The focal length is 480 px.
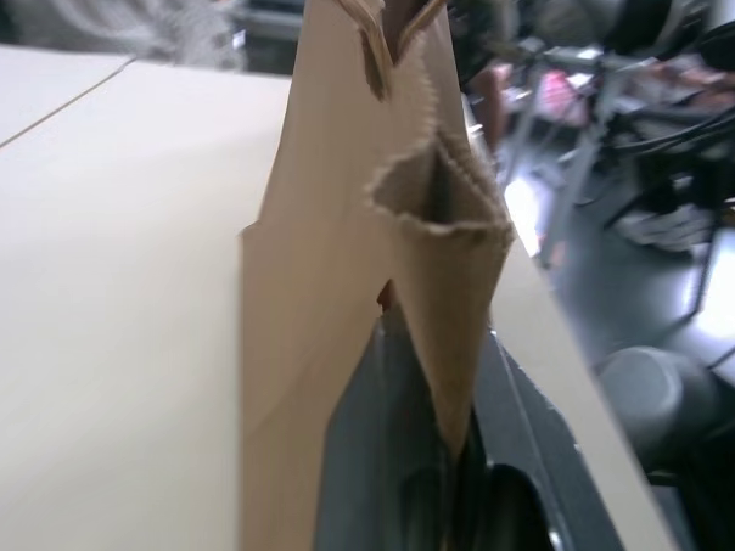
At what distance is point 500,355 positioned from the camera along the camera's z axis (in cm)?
7.2

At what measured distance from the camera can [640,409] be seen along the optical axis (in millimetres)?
392

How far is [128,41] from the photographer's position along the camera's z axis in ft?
2.976

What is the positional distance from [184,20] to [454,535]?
1103mm

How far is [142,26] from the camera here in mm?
911

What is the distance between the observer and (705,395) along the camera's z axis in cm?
38.2

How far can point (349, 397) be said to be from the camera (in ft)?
0.219

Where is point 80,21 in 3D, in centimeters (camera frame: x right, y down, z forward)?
(-53.3, -47.5, 88.8)

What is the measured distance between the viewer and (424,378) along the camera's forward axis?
66 millimetres

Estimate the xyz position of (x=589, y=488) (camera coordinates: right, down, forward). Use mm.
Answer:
(28, 27, 60)

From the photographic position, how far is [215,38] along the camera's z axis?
3.208 ft

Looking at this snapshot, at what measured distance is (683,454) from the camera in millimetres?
382

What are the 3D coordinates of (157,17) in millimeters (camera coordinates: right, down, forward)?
(-405, -499, 922)
